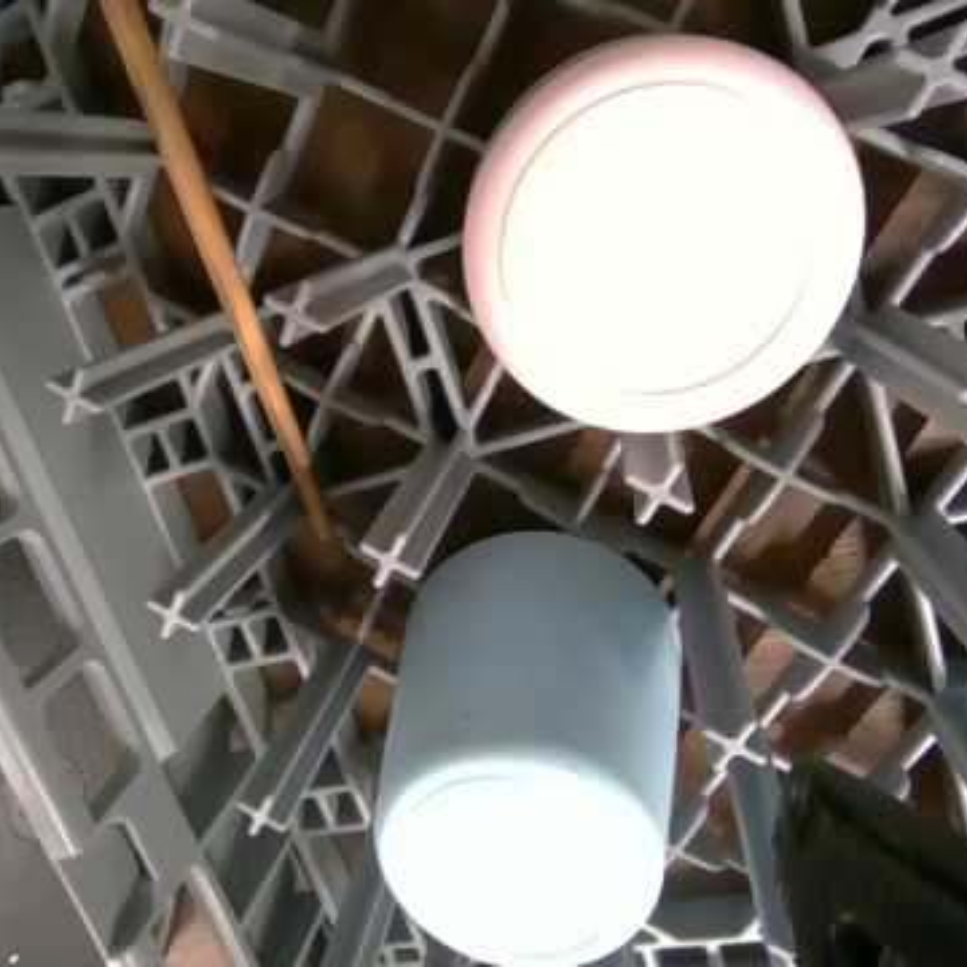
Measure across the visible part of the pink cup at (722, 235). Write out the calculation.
True size ≈ 5.7 cm
Edge pixels: (463, 235), (863, 235)
Size in pixels = 863 - 463 = 400 px
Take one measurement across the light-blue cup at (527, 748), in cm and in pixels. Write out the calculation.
True size ≈ 6.0 cm
Edge pixels: (389, 736), (675, 762)
Size in pixels = √((675 - 389)² + (762 - 736)²) = 287 px
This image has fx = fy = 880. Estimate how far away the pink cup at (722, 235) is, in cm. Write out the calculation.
Depth = focal length × true size / size in pixels = 880 × 5.7 / 400 = 12.5 cm
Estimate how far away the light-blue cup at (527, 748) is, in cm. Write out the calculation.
Depth = focal length × true size / size in pixels = 880 × 6.0 / 287 = 18.4 cm
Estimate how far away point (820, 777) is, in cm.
8.7
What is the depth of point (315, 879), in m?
0.316
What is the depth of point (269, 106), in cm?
23.9
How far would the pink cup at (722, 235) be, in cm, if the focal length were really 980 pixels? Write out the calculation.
Depth = focal length × true size / size in pixels = 980 × 5.7 / 400 = 14.0 cm
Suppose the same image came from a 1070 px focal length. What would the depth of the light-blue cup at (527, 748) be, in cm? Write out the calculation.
Depth = focal length × true size / size in pixels = 1070 × 6.0 / 287 = 22.4 cm
